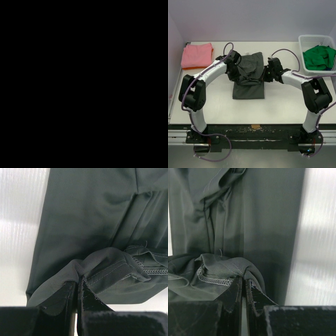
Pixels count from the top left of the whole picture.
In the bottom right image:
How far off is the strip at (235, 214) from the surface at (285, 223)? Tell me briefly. Estimated: 64 mm.
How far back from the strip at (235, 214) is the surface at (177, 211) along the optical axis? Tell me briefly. Approximately 48 mm.
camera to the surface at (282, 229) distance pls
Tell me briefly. Somewhere near 166 mm.
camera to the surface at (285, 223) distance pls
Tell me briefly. It's about 163 mm away.
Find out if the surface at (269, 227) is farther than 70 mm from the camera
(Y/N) Y.
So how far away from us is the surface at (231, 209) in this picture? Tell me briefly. Around 187 mm.
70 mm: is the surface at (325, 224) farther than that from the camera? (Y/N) Y.
